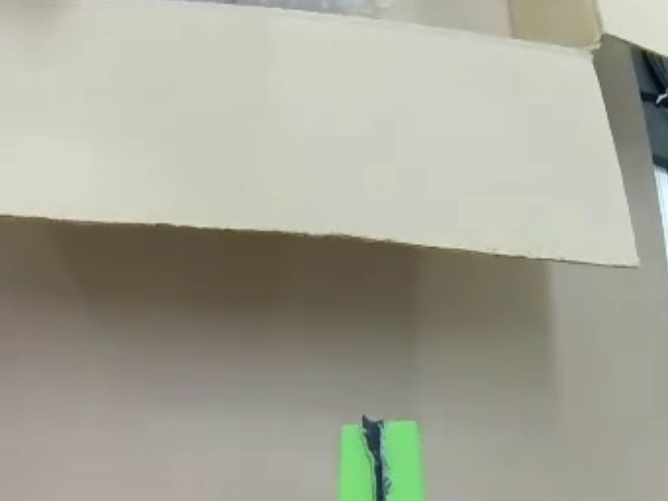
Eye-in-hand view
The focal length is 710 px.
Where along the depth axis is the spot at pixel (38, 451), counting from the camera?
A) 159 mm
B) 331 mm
B
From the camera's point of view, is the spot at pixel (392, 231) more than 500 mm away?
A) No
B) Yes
A
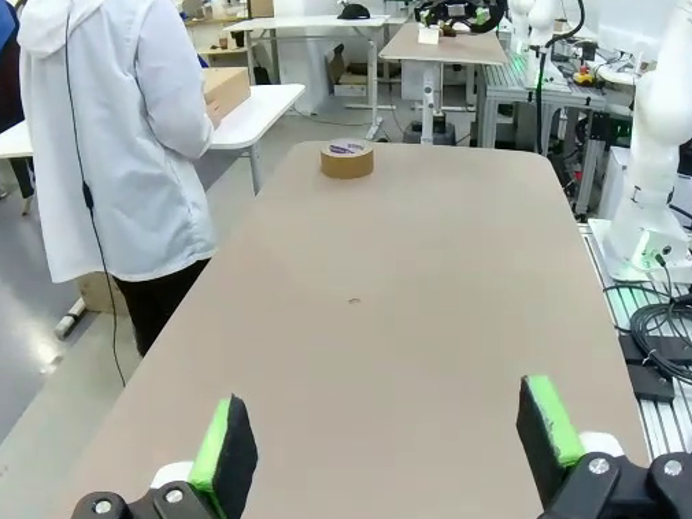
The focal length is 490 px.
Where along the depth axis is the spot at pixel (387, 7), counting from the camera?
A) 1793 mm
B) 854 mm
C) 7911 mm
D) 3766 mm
D
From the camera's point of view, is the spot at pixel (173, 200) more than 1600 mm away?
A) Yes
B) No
B
